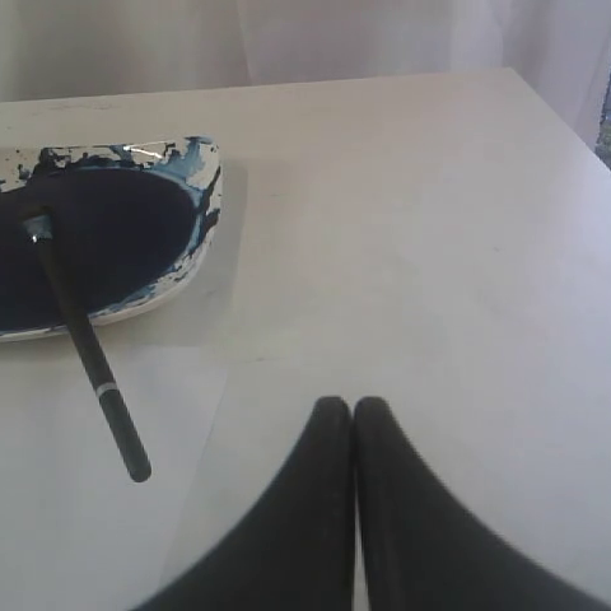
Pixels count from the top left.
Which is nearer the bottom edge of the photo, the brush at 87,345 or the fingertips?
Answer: the fingertips
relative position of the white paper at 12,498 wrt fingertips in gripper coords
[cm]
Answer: 14.9 to the left; 12.1 down; 13.6 forward
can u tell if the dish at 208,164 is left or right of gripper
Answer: left
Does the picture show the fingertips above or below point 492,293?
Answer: below
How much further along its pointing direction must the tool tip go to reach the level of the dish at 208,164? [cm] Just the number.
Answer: 40.0
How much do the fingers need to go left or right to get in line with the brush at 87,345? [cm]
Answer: 12.7 to the left
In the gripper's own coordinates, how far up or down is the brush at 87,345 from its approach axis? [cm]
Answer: 7.0 down
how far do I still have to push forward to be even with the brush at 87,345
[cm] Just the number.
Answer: 18.9
